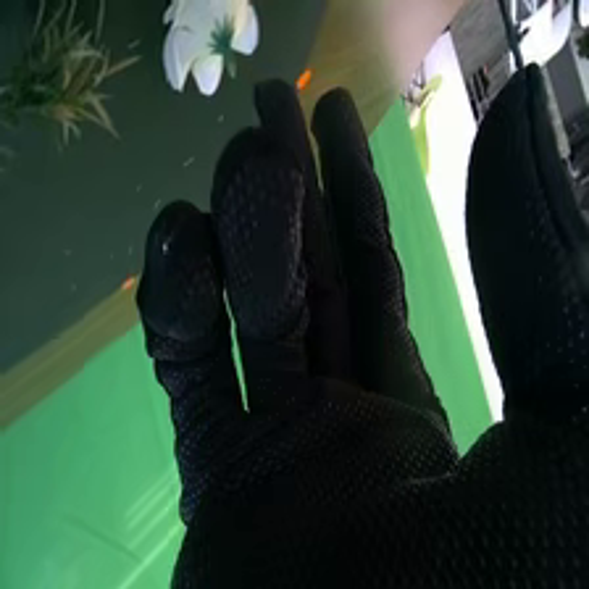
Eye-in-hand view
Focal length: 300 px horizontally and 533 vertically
Operator: So how far away from us is the spiky green sprig @ (59, 82) in this picture? Report lengths in centimeters. Format: JSON
Robot: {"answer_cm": 9}
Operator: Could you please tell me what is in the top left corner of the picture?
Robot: A spiky green sprig
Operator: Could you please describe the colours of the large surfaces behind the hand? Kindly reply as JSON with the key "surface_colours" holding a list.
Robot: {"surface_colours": ["dark grey", "bright green"]}
Operator: Check which of the point at (414, 293) and the point at (335, 72) is farther from the camera. Format: JSON
Robot: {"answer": "point at (414, 293)"}
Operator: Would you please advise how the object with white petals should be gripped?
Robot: Gently, without crushing the petals
